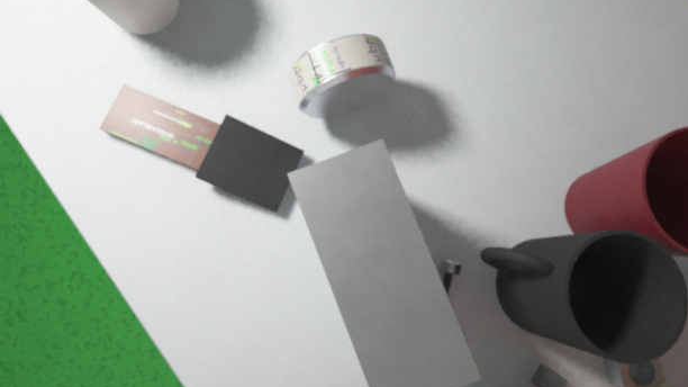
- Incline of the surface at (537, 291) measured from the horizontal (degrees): 90
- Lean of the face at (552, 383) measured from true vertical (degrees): 90
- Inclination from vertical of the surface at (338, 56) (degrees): 83
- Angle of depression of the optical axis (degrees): 80
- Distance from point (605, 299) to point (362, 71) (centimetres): 27.4
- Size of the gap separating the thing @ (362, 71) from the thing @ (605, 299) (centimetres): 15.4
